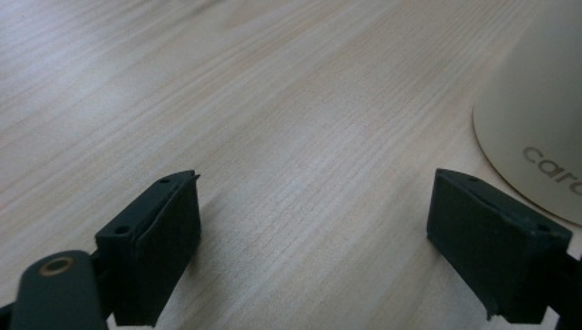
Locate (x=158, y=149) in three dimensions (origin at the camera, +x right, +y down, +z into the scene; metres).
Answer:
(-0.053, -0.006, 0.118)

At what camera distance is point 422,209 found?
10.7 centimetres

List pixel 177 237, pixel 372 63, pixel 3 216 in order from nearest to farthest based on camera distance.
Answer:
pixel 177 237, pixel 3 216, pixel 372 63

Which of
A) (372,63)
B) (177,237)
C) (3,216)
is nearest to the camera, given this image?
(177,237)

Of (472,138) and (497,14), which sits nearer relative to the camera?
(472,138)

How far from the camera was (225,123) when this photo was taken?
0.408 ft

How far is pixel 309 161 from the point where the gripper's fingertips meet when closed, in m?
0.010

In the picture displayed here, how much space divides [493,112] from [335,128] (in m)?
0.060

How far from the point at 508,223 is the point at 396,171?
0.052 metres

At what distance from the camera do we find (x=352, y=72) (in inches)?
5.48

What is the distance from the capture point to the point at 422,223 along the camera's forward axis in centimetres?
10.4

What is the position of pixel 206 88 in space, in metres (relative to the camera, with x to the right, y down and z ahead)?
(-0.038, -0.034, 0.134)

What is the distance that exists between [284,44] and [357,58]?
3.6cm

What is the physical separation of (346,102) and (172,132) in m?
0.075

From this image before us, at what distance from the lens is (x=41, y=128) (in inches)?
4.81

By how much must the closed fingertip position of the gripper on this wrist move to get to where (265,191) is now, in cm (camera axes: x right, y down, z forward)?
(-1.9, 0.2, -0.4)

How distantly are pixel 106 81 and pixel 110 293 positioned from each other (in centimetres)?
10.9

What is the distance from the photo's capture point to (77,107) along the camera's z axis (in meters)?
0.128

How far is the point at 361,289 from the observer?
0.094 m

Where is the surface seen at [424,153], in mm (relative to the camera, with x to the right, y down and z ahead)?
(53, -5, 118)

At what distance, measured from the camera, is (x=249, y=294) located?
0.305 feet

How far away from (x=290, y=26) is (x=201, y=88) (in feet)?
0.192

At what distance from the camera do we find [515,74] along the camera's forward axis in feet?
0.330

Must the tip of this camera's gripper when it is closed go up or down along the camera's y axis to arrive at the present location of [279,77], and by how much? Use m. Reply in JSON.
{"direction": "up", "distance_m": 0.048}

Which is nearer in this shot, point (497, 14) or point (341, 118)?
point (341, 118)

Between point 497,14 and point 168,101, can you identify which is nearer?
point 168,101

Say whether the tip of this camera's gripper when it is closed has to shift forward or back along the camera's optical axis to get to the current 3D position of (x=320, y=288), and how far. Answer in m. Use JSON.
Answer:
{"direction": "back", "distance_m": 0.020}
